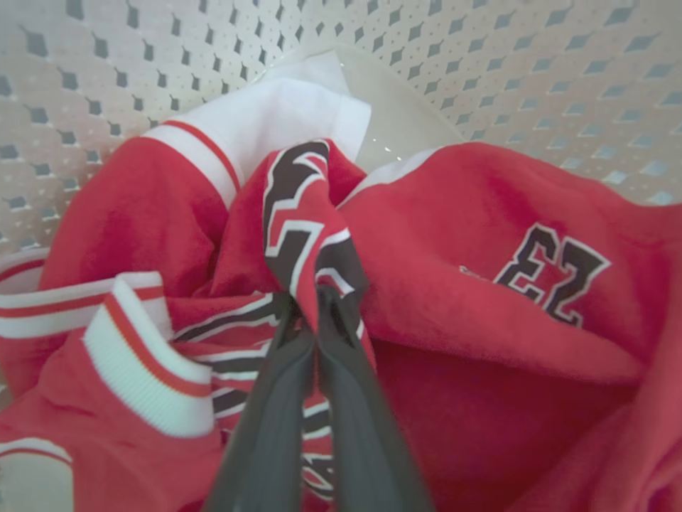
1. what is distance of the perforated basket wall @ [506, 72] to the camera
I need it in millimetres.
132 millimetres.
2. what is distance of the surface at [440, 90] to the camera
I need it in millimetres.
152 millimetres.
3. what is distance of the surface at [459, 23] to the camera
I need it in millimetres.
127 millimetres.
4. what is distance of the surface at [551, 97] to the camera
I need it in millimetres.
131 millimetres.
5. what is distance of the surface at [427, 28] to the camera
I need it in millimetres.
134 millimetres.
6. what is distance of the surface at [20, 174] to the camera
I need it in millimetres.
104 millimetres.
